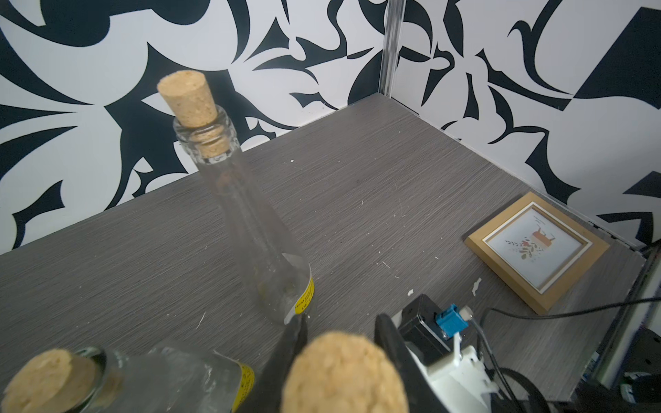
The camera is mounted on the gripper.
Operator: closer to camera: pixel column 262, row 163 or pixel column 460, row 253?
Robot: Pixel column 460, row 253.
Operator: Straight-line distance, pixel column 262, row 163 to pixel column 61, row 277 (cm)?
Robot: ~40.2cm
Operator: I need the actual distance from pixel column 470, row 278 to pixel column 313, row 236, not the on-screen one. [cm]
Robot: Close to 28.3cm.
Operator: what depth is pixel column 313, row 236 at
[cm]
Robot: 44.8cm.
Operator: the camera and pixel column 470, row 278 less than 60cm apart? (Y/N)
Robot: Y
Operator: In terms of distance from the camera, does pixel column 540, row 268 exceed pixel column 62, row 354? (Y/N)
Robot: Y
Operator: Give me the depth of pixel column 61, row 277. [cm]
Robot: 40.4cm, roughly.
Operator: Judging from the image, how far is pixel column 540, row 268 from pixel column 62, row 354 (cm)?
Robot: That's roughly 54.7cm.
